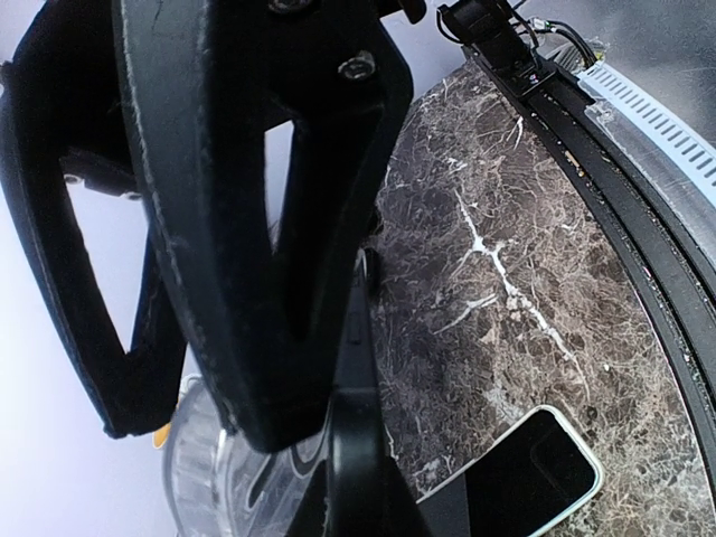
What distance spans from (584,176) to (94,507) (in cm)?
81.7

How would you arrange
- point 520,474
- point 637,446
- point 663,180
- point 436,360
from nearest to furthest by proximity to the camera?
point 637,446 < point 520,474 < point 663,180 < point 436,360

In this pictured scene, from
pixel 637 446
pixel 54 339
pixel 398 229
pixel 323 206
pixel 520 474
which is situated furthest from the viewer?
pixel 54 339

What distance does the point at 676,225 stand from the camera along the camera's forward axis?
0.211 m

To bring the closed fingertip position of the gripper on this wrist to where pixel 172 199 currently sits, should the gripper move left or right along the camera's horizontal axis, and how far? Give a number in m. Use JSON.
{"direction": "left", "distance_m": 0.022}

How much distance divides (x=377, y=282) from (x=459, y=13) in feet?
1.181

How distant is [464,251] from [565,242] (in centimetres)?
11.0

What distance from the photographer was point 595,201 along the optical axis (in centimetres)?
28.3

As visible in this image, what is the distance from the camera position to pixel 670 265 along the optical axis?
20.5cm

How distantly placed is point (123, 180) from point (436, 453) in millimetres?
289

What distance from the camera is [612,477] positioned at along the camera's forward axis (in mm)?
172

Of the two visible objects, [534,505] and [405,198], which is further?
[405,198]

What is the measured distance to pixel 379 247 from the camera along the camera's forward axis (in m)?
0.502

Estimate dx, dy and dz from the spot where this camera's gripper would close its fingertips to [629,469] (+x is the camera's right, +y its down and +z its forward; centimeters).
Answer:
(16.7, 6.7, 7.4)

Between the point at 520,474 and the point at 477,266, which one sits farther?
the point at 477,266

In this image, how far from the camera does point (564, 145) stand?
1.139 feet

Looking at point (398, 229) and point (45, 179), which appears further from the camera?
point (398, 229)

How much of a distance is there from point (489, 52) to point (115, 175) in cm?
52.4

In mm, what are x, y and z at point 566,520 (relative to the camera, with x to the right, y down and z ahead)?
(136, 157, 178)

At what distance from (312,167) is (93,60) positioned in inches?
2.20

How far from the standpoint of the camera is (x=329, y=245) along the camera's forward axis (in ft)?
0.203

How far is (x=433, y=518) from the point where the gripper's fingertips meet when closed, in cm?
20.2

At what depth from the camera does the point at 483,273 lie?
34.5cm

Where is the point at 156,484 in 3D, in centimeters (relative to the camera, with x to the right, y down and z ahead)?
(-34.6, 38.6, 55.5)

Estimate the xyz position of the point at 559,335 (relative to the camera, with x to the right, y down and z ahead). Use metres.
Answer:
(0.157, 0.049, 0.254)

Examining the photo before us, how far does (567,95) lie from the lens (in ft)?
1.202

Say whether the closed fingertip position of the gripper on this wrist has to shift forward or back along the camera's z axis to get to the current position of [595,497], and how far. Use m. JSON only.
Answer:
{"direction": "forward", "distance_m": 0.081}
